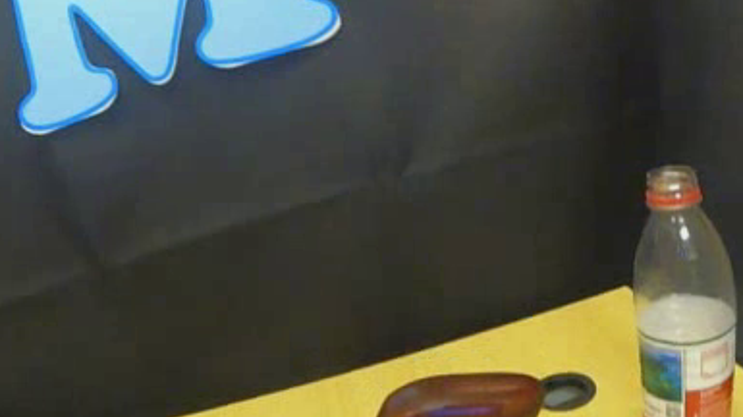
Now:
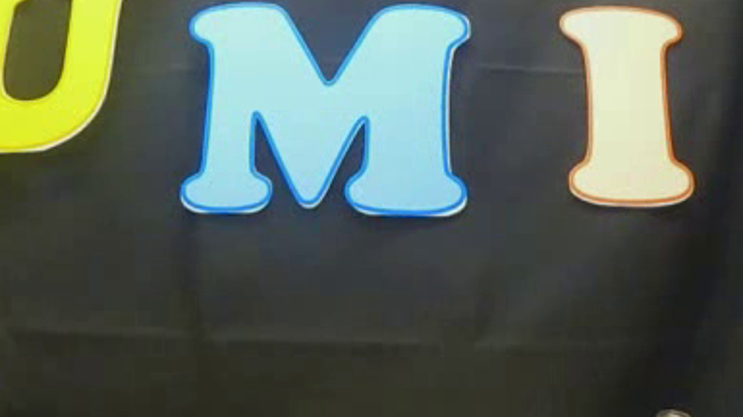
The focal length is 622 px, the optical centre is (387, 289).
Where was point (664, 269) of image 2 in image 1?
[597, 39]
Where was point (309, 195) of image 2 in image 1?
[159, 70]
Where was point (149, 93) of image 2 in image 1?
out of view
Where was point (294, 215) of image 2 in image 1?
[150, 97]
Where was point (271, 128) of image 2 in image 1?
[92, 16]
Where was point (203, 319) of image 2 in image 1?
[94, 247]
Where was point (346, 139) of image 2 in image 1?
out of view
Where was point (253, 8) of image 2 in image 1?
out of view
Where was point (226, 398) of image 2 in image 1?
[154, 328]
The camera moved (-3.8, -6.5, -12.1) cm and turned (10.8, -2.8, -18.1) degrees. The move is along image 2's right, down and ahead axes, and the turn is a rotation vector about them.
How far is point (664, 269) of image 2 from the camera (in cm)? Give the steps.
In image 1: (597, 39)
Lens distortion: too large to triangulate
Estimated depth ≈ 73.9 cm
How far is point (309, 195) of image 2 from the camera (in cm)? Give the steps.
In image 1: (159, 70)
Lens distortion: too large to triangulate
Estimated depth ≈ 72.2 cm
